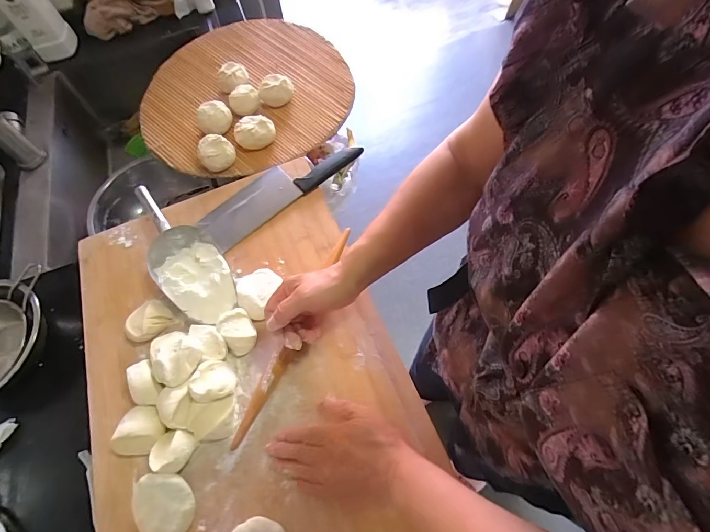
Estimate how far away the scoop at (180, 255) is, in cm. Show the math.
Edge pixels: (136, 188), (229, 310)
Real size ≈ 22.3 cm
Size in the image = sqrt((229 - 136)^2 + (310 - 188)^2) = 153 px
Focal length ≈ 370 px
Distance from the camera = focal length * real size / size in the image = 370 * 22.3 / 153 = 53.9 cm
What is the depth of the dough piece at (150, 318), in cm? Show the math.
Edge pixels: (125, 335), (169, 307)
Real size ≈ 7.2 cm
Size in the image = sqrt((169 - 125)^2 + (335 - 307)^2) = 52 px
Distance from the camera = focal length * real size / size in the image = 370 * 7.2 / 52 = 51.2 cm
